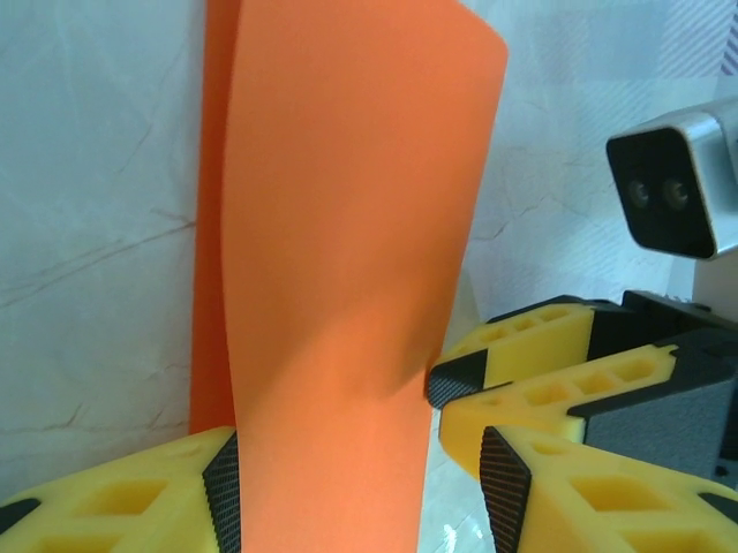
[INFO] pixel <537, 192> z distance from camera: 0.194 m.
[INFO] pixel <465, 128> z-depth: 0.141 m.
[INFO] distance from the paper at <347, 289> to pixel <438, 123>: 0.056 m.
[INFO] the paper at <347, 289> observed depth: 0.117 m.
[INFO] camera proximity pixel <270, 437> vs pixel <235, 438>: Pixel <235, 438>.
